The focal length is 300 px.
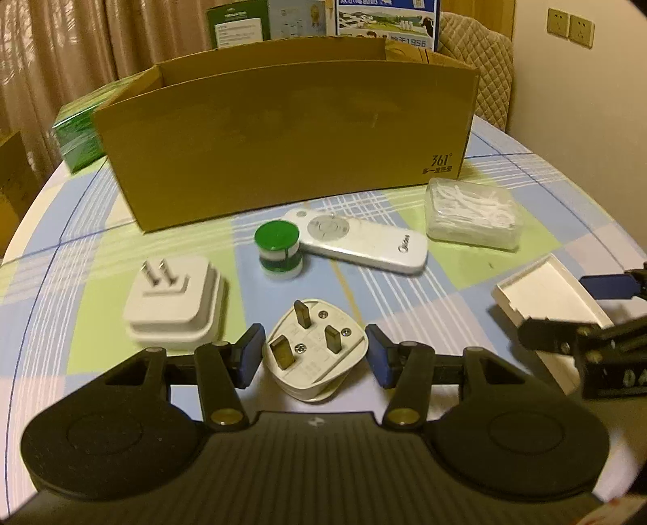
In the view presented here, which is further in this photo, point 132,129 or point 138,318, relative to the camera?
point 132,129

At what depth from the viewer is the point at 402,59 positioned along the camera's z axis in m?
0.318

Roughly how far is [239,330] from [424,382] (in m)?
0.135

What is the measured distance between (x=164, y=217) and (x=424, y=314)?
0.231m

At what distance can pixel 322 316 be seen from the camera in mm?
149

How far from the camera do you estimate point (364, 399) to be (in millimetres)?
150

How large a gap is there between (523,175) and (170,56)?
57.87 inches

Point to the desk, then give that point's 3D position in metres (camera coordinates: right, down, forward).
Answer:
(506, 258), at (0.160, 0.001, 0.218)

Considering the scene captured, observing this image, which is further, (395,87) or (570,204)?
(570,204)

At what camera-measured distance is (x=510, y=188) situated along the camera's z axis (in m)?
0.292

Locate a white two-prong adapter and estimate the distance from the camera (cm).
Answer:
[174,303], 16.5 cm

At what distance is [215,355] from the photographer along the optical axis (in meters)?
0.092

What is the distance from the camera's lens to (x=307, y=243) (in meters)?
0.220

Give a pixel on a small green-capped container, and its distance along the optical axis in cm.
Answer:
(279, 250), 19.2 cm

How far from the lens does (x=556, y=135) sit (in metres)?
0.650

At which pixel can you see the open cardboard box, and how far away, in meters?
[283,136], 0.223 meters

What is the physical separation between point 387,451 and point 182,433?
4.2 cm

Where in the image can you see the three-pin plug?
[313, 349]

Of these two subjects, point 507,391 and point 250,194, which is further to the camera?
point 250,194

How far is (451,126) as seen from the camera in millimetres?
246

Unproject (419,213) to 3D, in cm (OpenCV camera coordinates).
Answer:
(9.4, -4.0, 26.1)

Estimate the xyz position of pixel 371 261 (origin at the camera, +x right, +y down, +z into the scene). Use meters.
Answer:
(0.038, 0.003, 0.210)

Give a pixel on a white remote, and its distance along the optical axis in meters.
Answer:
(363, 237), 0.220 meters
